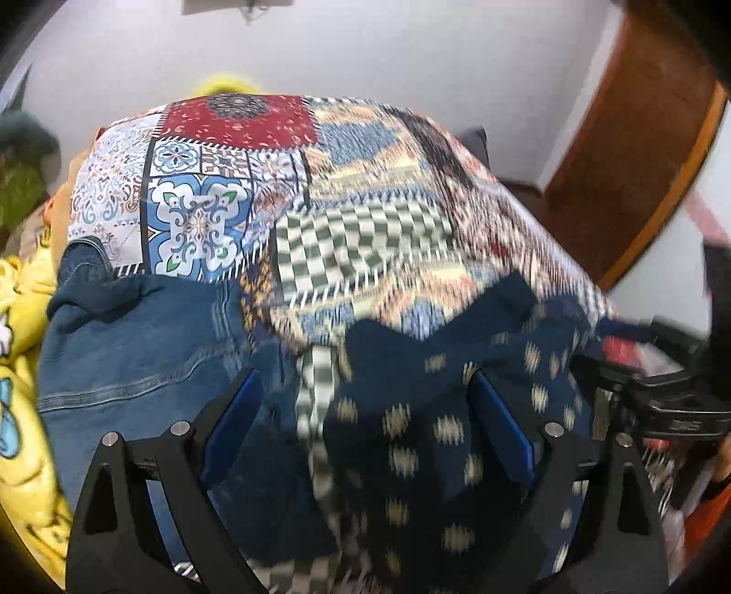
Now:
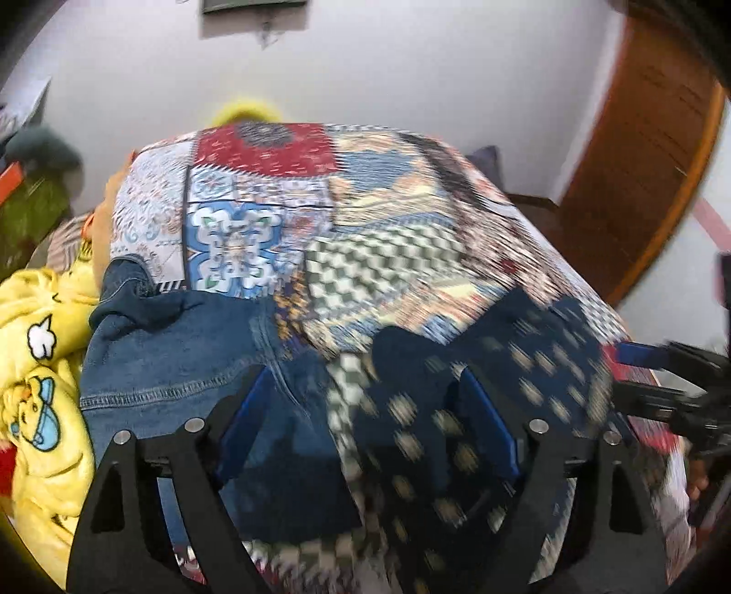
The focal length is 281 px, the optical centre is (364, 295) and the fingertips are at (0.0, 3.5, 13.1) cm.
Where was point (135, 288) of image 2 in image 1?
[86, 273]
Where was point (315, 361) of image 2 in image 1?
[281, 355]
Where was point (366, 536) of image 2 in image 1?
[342, 560]
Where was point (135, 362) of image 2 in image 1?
[91, 357]
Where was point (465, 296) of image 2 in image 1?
[453, 280]
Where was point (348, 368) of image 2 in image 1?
[319, 364]
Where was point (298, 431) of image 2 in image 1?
[259, 437]
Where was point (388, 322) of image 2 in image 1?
[365, 309]
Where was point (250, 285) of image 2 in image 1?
[213, 267]
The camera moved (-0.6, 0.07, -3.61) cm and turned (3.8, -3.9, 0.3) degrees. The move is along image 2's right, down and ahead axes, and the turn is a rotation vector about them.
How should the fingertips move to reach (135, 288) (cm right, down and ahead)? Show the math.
Match in image 1: (86, 273)
Lens distortion: too large to triangulate
Depth ≈ 20.7 cm
Right of the camera ≈ -22.6 cm
Down from the camera ≈ -0.8 cm
Offset = (right, down, depth) - fingertips = (-22.6, -0.8, 20.7) - (0.0, 3.5, 13.1) = (-22.6, -4.3, 7.6) cm
Between the fingers? no
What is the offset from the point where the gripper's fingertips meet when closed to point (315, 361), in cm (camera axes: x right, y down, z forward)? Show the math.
Match in image 1: (281, 355)
Lens distortion: too large to triangulate
Depth ≈ 23.2 cm
Right of the camera ≈ -4.1 cm
Down from the camera ≈ 5.6 cm
Offset = (right, down, depth) - fingertips = (-4.1, 5.6, 23.2) - (0.0, 3.5, 13.1) = (-4.1, 2.1, 10.1) cm
Between the fingers? no
